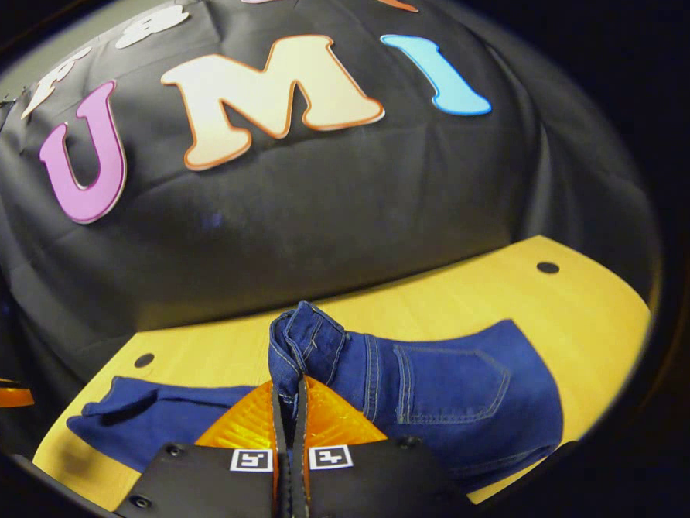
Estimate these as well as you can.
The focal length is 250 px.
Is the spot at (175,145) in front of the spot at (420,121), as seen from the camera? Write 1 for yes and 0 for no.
1
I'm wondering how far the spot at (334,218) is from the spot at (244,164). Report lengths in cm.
21.5 centimetres
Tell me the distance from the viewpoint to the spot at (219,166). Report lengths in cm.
39.4 centimetres
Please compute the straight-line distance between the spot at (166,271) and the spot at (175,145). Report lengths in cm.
32.1 centimetres
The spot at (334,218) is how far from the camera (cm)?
49.4 centimetres
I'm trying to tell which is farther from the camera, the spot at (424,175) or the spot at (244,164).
the spot at (424,175)
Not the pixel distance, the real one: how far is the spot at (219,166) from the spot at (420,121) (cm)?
42.9 centimetres
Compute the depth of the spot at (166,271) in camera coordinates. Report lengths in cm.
45.5 centimetres
